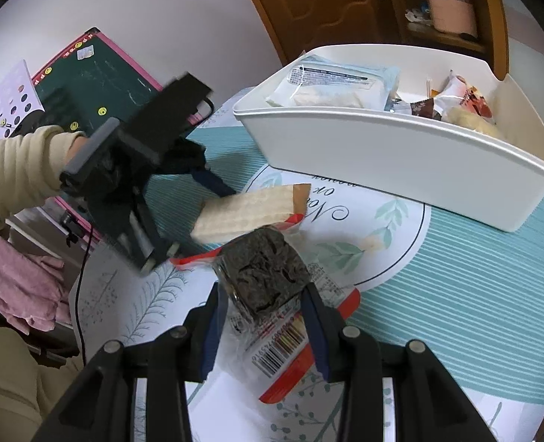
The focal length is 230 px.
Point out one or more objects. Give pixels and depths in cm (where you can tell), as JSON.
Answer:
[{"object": "dark seaweed-like snack", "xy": [263, 270], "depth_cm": 12.9}, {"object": "wooden door", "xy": [338, 8]}, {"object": "teal-and-white mat", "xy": [468, 289]}, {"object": "white bin", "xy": [393, 157], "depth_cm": 17.4}]

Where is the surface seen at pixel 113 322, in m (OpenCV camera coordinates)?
(-0.222, 0.140, 0.240)

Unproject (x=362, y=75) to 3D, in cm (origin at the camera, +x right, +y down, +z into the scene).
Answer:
(10.8, -17.1, 21.4)

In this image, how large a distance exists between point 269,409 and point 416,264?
0.16 meters

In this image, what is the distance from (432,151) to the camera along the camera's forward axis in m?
0.14

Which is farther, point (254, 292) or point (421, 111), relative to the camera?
point (421, 111)

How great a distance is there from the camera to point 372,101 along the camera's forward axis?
20.0cm

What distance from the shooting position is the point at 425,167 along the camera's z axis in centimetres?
15.9

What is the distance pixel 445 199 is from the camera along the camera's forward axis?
16.9 centimetres

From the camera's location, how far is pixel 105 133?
0.16 meters

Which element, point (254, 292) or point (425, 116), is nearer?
point (254, 292)

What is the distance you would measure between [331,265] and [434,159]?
0.13m

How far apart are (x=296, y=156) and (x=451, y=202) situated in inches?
6.77

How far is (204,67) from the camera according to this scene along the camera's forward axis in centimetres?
95.9

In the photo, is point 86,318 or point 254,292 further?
point 86,318

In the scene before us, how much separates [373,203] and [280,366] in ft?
0.56

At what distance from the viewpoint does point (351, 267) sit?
179 millimetres

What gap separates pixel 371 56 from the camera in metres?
0.28
